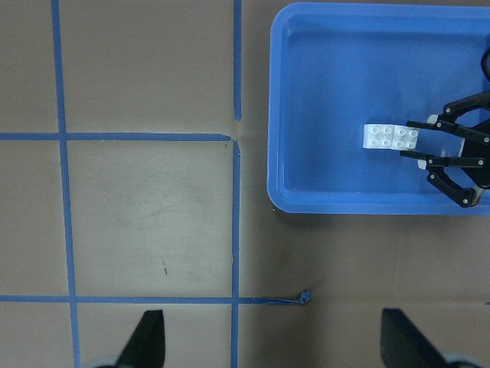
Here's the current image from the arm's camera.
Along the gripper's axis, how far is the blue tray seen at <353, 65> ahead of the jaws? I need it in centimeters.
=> 33.7
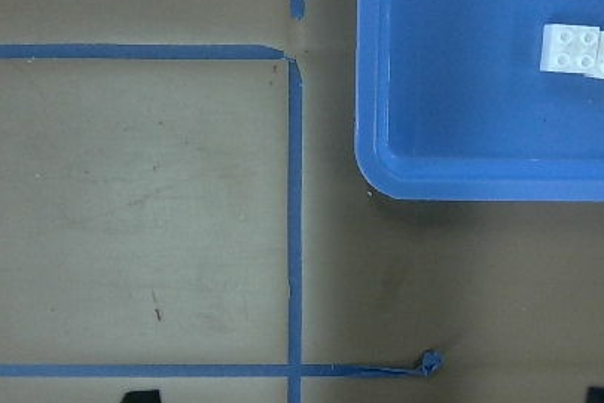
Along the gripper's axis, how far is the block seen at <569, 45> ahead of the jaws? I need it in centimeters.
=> 31.9
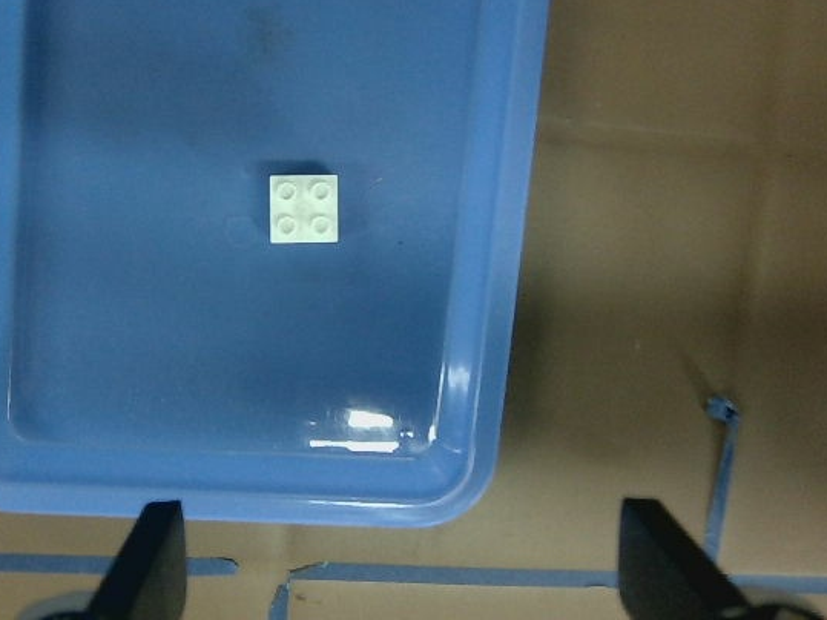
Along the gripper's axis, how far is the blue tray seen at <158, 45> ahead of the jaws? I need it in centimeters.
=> 22.5
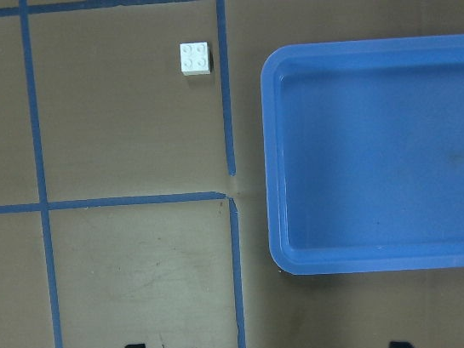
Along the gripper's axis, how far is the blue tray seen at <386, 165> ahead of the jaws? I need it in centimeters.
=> 33.4
